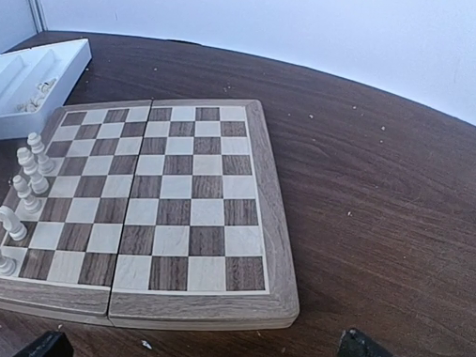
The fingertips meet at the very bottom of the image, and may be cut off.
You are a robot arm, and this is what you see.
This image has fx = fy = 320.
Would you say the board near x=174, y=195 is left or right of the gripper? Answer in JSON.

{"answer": "left"}

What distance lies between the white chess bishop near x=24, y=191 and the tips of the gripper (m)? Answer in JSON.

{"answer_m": 0.247}

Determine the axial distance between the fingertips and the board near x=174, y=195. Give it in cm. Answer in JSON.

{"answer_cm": 20.5}

